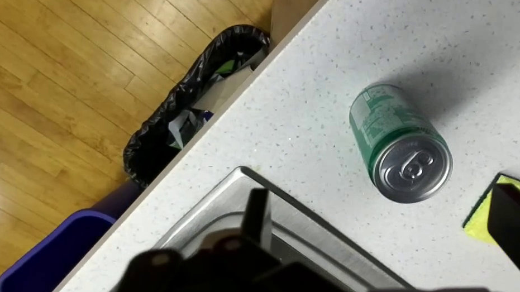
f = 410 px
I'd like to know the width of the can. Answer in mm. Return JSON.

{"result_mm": 56}

